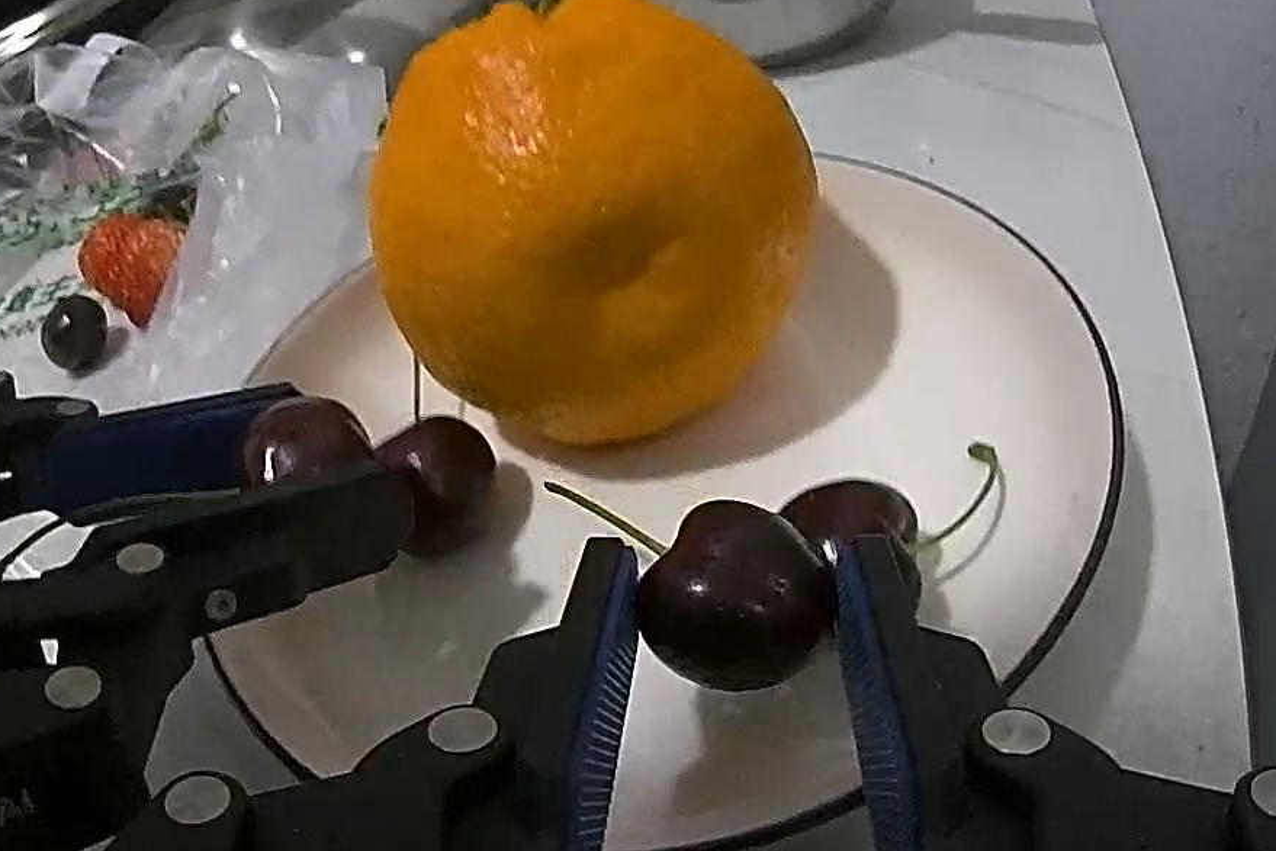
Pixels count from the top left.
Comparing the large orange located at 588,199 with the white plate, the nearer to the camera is the large orange.
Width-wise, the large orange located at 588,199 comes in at 3.4 inches.
